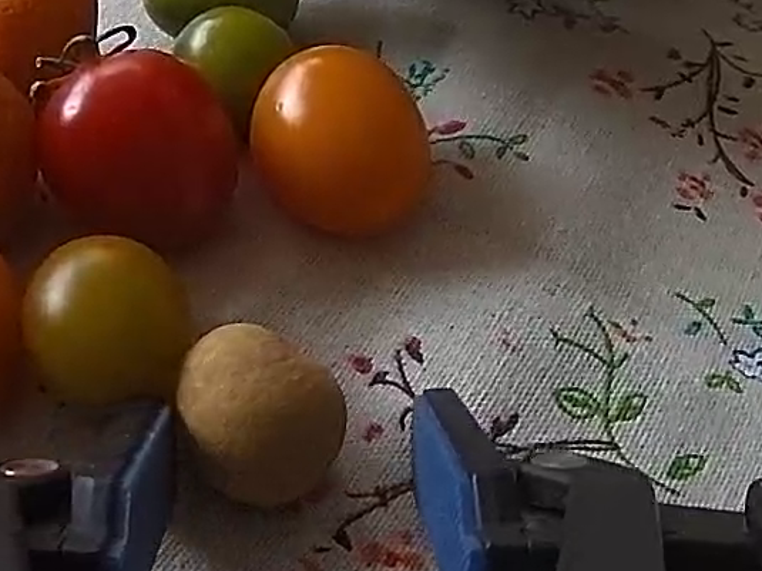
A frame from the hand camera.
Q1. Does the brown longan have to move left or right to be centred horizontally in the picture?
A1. right

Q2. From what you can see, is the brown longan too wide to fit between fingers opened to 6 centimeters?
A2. No

